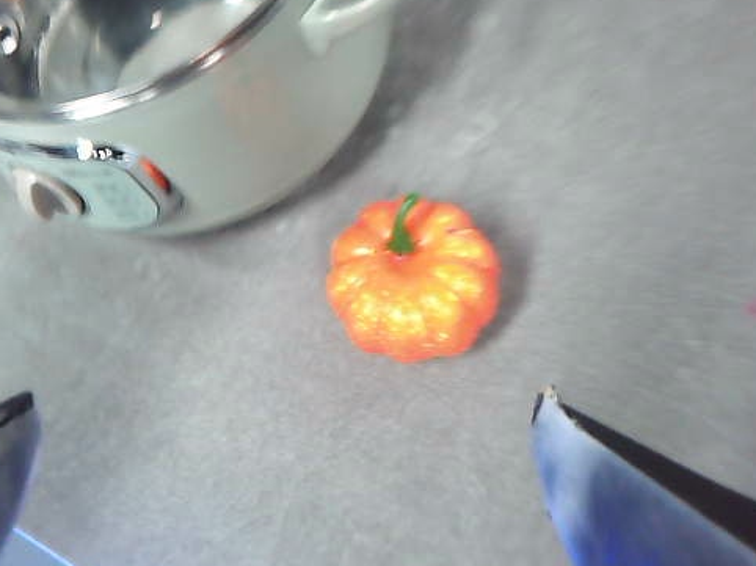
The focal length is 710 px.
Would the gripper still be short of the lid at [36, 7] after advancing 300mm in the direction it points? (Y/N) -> Y
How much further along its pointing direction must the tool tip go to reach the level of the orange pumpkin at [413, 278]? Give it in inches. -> ~7.3in
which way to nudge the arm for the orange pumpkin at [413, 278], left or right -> right
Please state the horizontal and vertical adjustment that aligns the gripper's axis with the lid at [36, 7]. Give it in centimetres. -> left by 15.7cm, up by 6.8cm
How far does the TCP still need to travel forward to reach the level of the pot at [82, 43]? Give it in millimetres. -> ~374mm
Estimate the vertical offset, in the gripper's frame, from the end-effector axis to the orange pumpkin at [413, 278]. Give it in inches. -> down by 1.8in
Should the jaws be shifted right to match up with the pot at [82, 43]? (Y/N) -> N
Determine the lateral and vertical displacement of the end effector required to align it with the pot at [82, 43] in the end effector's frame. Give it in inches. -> left by 5.3in, up by 1.8in
